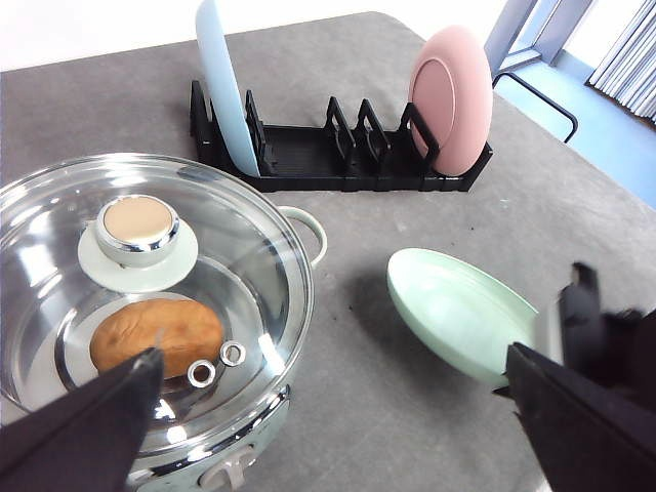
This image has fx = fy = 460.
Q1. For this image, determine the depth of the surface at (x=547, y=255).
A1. I'd estimate 67.9cm.

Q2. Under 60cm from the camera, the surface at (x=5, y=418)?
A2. yes

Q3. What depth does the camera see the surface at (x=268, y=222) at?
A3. About 40.0cm.

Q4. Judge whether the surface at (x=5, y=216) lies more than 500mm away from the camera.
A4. no

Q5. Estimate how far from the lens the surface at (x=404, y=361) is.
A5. 50.1cm or so.

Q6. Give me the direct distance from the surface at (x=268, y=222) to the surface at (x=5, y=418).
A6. Roughly 22.1cm in a straight line.

